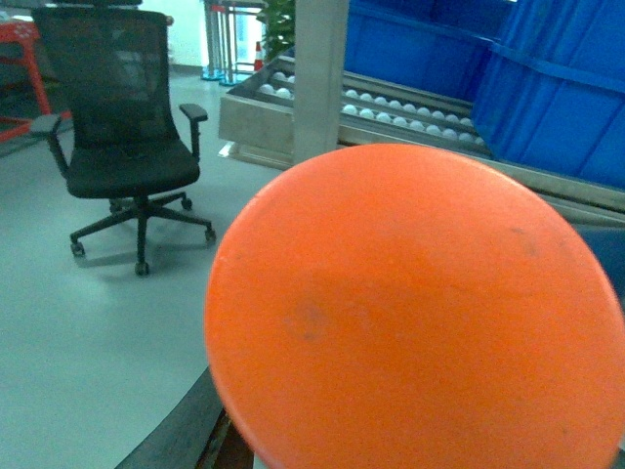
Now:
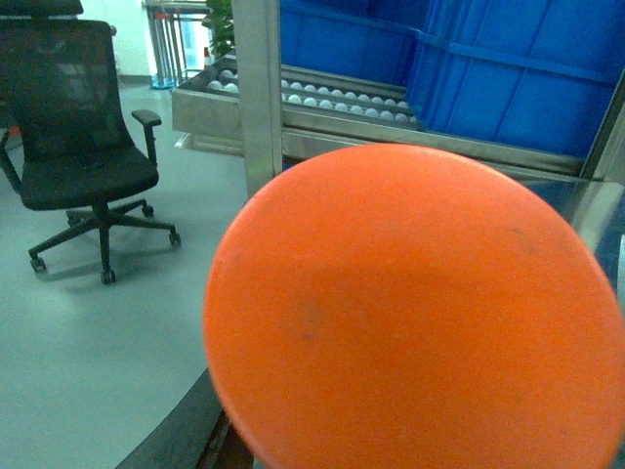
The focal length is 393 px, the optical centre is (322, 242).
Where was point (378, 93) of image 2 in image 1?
[441, 107]
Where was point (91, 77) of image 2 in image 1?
[144, 65]
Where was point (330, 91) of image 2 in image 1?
[388, 101]
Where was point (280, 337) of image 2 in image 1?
moved
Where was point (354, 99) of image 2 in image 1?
[413, 112]
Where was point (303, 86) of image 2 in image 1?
[358, 94]
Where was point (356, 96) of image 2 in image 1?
[416, 108]
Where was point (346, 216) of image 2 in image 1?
moved
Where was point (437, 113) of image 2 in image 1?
[512, 140]
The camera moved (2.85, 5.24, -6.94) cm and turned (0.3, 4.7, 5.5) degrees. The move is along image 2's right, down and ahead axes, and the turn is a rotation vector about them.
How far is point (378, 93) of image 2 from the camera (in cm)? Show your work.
In image 1: (441, 107)
Lens distortion: small
Corrected for the turn = (441, 107) rotated by (-0.3, -4.7, -5.5) degrees = (393, 103)
Parallax in x = 393 − 378 = 15 px
Pixels from centre = 393 − 322 = 71 px
Depth = (focal length × move right − pixels from centre × move ahead) ÷ parallax = (393 × 2.85 − 71 × (-6.94)) ÷ 15 = (1120.05 − (-492.74)) ÷ 15 = 1612.79 ÷ 15 = 107.5 cm
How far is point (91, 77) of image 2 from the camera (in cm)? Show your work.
In image 1: (144, 65)
Lens distortion: small
Corrected for the turn = (144, 65) rotated by (-0.3, -4.7, -5.5) degrees = (87, 80)
Parallax in x = 87 − 91 = -4 px, too small to triangulate
Depth by eye ≈ 166.4 cm
